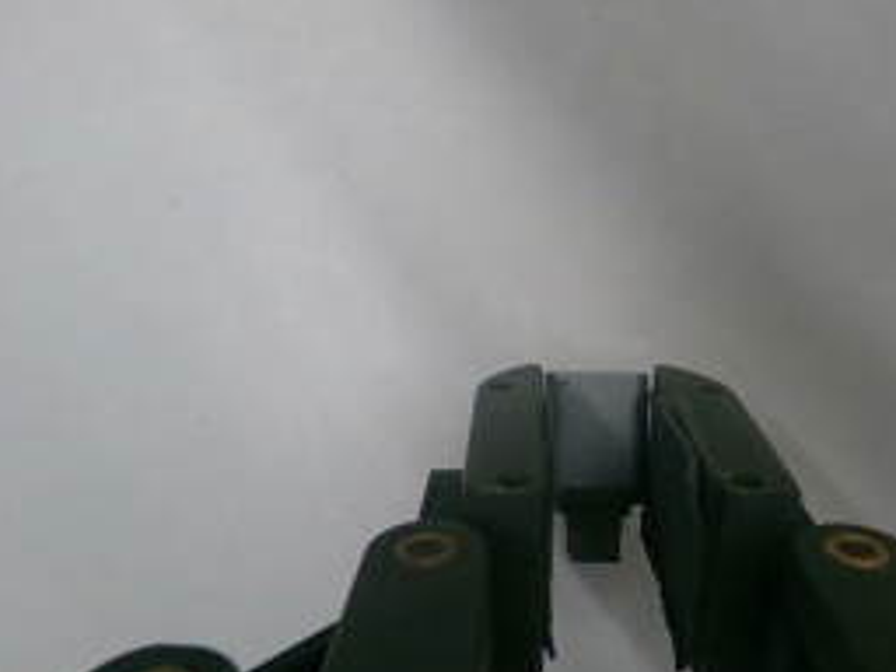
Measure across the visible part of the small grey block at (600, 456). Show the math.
Actual size ≈ 2.6 cm
Edge pixels: (600, 372), (600, 561)
Size in the image = 561 - 372 = 189 px
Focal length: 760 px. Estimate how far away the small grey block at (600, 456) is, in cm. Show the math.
Distance from the camera = focal length * actual size / size in the image = 760 * 2.6 / 189 = 10.5 cm
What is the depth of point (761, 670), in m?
0.079
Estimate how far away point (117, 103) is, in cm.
14.4
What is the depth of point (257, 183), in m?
0.139
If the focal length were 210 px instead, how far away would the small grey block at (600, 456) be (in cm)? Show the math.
Distance from the camera = focal length * actual size / size in the image = 210 * 2.6 / 189 = 2.9 cm
